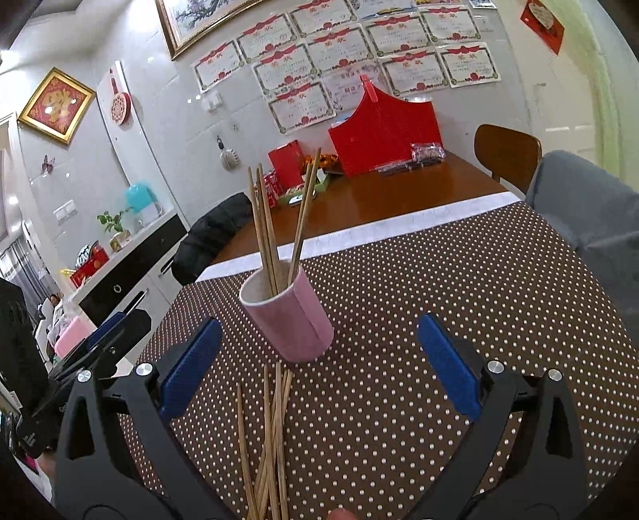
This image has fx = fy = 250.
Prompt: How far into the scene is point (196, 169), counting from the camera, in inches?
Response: 48.9

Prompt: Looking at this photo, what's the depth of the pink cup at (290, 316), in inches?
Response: 10.1

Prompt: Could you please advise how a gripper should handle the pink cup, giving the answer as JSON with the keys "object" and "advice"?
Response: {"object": "pink cup", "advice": "Please grip it gently around its sides and keep it upright so that the sticks inside do not fall out."}

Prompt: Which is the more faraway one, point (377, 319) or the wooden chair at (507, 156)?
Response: wooden chair at (507, 156)

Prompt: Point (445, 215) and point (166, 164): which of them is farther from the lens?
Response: point (166, 164)

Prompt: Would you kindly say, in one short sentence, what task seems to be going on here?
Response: The grippers seem to be moving thin wooden sticks between the table and a pink cup.

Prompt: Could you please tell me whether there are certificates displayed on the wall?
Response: Yes, several certificates with red decorations are displayed on the wall.

